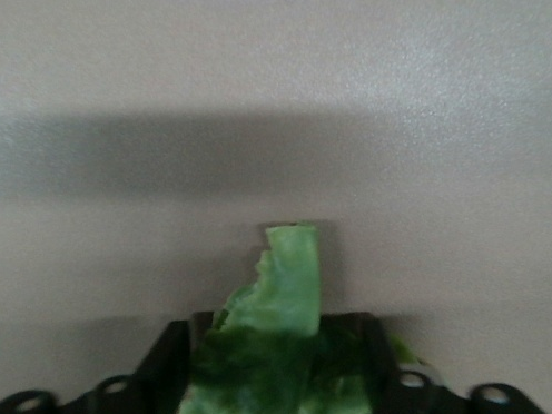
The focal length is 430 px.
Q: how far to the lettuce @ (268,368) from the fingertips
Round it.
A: 3 cm
